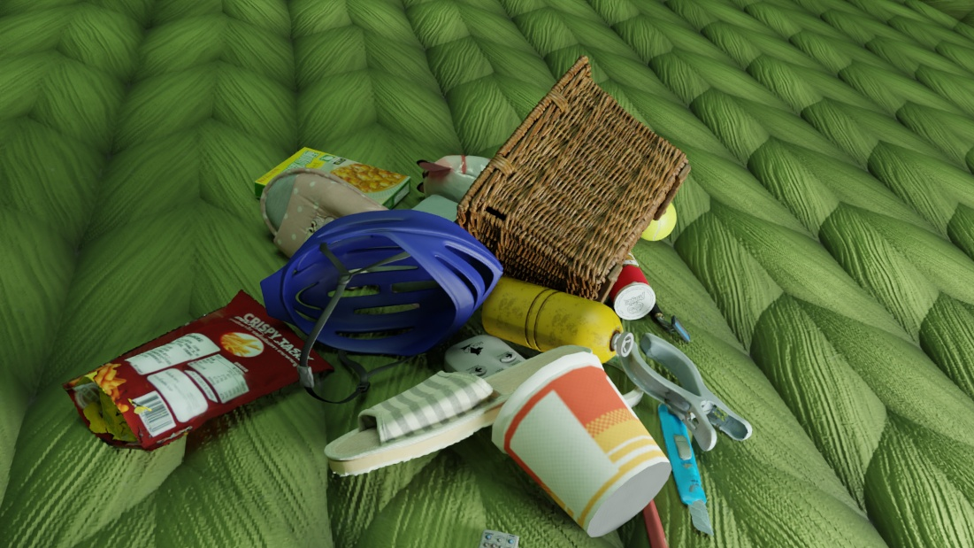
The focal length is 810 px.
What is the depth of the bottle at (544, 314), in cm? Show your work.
Edges: (483, 304), (614, 339)
True size parallel to the image plane ~ 14.6 cm
Size in the image = sqrt((614 - 483)**2 + (339 - 304)**2) = 136 px
Distance from the camera = focal length * true size / size in the image = 810 * 14.6 / 136 = 87.0 cm
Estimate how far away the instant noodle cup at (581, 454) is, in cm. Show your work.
Edges: (524, 381), (647, 504)
True size parallel to the image plane ~ 15.6 cm
Size in the image = sqrt((647 - 524)**2 + (504 - 381)**2) = 174 px
Distance from the camera = focal length * true size / size in the image = 810 * 15.6 / 174 = 72.6 cm
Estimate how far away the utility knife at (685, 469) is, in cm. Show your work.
Edges: (668, 408), (700, 532)
True size parallel to the image plane ~ 12.7 cm
Size in the image = sqrt((700 - 668)**2 + (532 - 408)**2) = 128 px
Distance from the camera = focal length * true size / size in the image = 810 * 12.7 / 128 = 80.4 cm
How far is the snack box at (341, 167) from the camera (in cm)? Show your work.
Edges: (256, 179), (409, 192)
True size parallel to the image plane ~ 21.0 cm
Size in the image = sqrt((409 - 256)**2 + (192 - 179)**2) = 154 px
Distance from the camera = focal length * true size / size in the image = 810 * 21.0 / 154 = 110.5 cm
